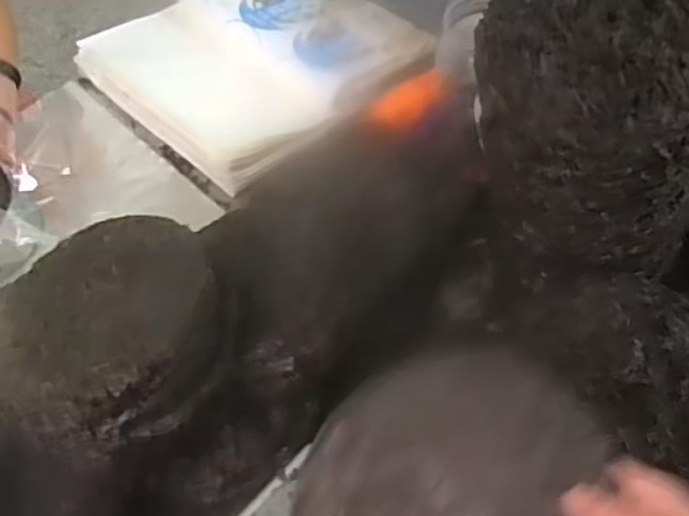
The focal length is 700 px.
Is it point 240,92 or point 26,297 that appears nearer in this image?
point 26,297

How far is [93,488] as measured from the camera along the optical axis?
0.621m

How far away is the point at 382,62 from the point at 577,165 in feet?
1.911

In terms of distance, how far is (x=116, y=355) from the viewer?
0.602 m

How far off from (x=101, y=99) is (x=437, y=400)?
36.96 inches

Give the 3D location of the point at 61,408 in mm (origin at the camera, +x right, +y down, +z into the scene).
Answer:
(-220, 118, 597)

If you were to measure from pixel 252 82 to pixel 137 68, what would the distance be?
209 millimetres

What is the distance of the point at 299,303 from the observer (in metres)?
0.656

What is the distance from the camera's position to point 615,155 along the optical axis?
536mm

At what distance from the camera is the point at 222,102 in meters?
1.114

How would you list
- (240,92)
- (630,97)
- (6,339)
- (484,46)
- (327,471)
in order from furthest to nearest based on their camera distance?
(240,92) → (6,339) → (484,46) → (630,97) → (327,471)

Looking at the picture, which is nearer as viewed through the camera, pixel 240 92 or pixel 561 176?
pixel 561 176

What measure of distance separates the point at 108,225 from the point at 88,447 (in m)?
0.213

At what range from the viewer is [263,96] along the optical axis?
1.100 meters

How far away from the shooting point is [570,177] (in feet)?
1.792

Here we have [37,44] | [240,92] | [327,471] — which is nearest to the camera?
[327,471]

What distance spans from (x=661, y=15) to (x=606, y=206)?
16.4 centimetres

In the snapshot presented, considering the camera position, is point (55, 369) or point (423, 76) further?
point (423, 76)

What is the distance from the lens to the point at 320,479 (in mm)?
448

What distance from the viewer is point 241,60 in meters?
1.145

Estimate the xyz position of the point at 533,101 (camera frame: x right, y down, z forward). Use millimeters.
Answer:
(155, -129, 552)

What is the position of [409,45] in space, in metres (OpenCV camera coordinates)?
(0.100, -0.326, 1.052)

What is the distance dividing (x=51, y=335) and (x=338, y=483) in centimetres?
31.9
